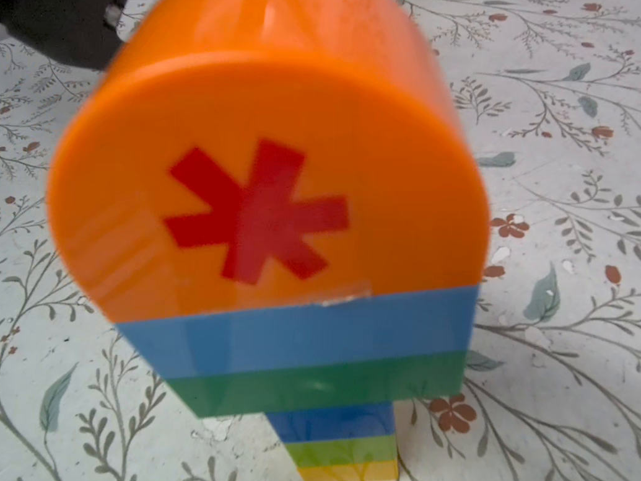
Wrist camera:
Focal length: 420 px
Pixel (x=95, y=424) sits 16.9 cm from the camera.
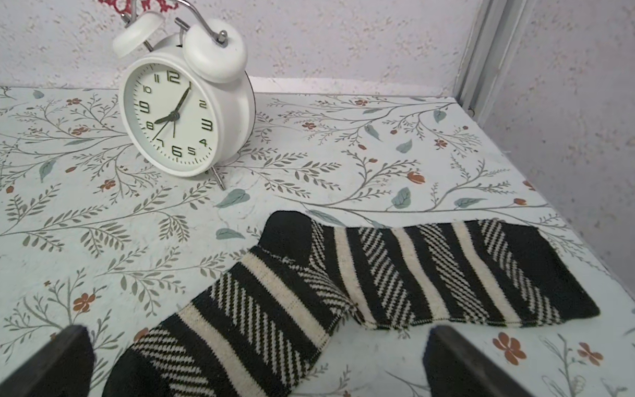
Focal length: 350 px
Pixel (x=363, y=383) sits 21.4 cm from the camera.
